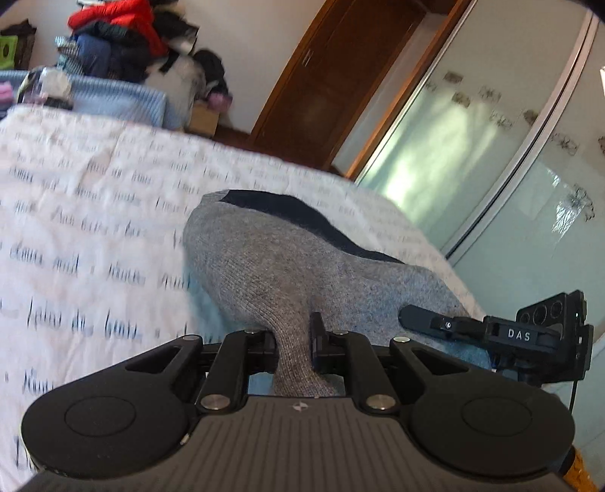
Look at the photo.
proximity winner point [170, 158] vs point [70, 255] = point [70, 255]
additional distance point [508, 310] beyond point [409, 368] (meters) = 0.76
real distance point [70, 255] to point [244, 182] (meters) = 0.35
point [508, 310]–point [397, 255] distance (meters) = 0.66
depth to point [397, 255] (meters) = 0.60
